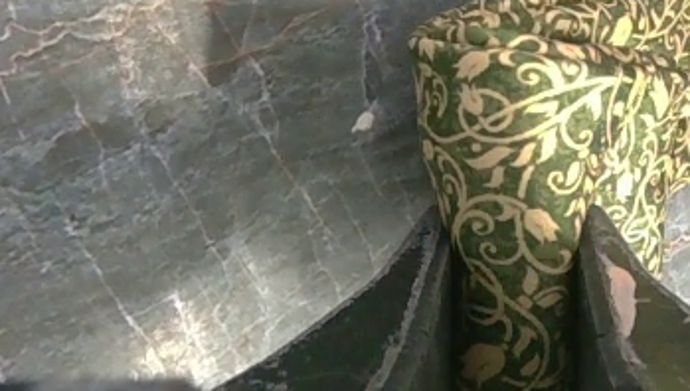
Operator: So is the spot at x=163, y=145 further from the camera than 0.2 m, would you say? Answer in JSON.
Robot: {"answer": false}
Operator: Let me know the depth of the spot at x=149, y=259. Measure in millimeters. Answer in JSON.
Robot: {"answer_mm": 150}
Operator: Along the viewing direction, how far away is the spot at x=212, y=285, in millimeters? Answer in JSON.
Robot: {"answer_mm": 157}
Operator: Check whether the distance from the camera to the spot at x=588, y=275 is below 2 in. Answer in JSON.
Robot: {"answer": false}
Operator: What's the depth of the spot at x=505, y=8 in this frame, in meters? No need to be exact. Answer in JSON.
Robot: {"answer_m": 0.16}
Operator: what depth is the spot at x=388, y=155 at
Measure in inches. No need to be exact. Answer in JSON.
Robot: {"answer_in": 7}
